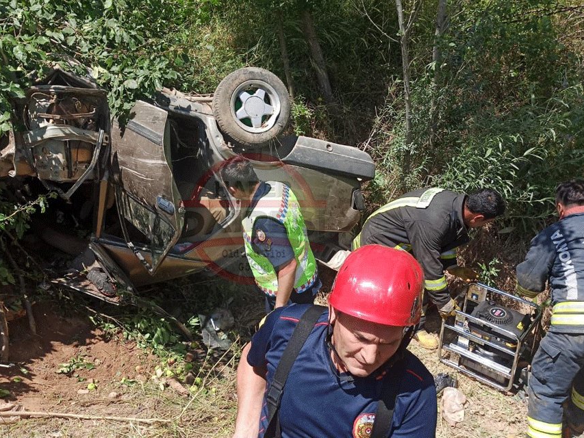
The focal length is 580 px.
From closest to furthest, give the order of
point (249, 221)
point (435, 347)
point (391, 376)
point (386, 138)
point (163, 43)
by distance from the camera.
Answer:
point (391, 376)
point (249, 221)
point (163, 43)
point (435, 347)
point (386, 138)

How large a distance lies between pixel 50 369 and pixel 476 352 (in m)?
3.18

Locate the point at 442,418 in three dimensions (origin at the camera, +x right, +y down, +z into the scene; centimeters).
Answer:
(109, 146, 433)

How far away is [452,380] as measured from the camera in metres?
4.53

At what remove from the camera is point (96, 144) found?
12.0ft

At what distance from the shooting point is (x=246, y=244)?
346cm

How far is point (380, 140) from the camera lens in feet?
19.3

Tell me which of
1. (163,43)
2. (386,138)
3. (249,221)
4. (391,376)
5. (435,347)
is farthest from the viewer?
(386,138)

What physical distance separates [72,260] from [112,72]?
1.61 metres

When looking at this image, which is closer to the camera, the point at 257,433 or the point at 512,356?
the point at 257,433

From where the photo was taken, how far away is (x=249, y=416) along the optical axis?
2147 millimetres

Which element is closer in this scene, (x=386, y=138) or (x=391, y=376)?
(x=391, y=376)

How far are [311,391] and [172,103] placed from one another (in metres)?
2.77

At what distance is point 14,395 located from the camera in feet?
12.2

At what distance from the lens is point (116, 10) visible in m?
3.89

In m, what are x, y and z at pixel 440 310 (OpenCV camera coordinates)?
(1.13, 0.70, 4.53)

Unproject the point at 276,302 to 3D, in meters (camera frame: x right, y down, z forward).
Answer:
(-0.09, 0.49, 3.43)

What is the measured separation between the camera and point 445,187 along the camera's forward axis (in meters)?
5.10

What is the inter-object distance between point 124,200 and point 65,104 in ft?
2.58

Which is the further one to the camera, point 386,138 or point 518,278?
point 386,138

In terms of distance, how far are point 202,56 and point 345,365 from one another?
4.92 m

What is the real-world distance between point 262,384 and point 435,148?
3812 millimetres

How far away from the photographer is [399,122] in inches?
222
